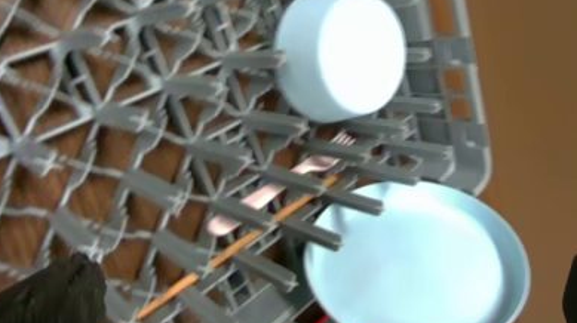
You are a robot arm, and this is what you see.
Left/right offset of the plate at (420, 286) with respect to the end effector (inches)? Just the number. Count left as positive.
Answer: -2.9
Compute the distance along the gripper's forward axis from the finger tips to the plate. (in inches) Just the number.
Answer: 9.0
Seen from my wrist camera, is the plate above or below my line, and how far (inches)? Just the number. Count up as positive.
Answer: -9.5
